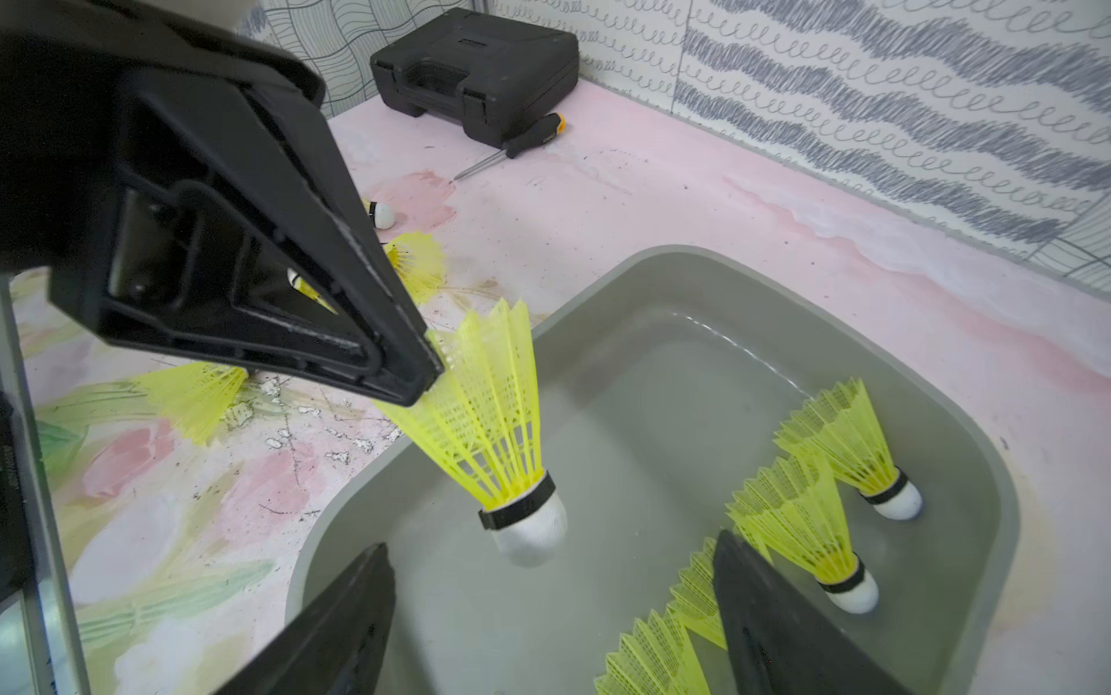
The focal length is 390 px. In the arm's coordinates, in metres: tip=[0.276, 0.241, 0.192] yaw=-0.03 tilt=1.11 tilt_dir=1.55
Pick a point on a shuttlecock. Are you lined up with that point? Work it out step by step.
Shuttlecock: pixel (835, 425)
Spot straight below the gripper: (558, 615)
Error right in the image ≈ 0.166 m
Error up in the image ≈ 0.086 m
Image right, in the arm's axes = (cos(yaw), sin(yaw)) = (cos(-0.03), sin(-0.03)) = (1.000, -0.030)
Image up, in the arm's axes = (-sin(yaw), cos(yaw)) = (0.030, 1.000)
Move = error right × image right + error up × image up = 0.166 × (1.000, -0.030) + 0.086 × (0.030, 1.000) = (0.169, 0.081) m
Target = tip + move = (0.276, 0.241) + (0.169, 0.081) = (0.445, 0.322) m
Length of the move = √(0.169² + 0.081²) = 0.187 m
Lined up (within 0.02 m)? 0.187 ≥ 0.02, so no
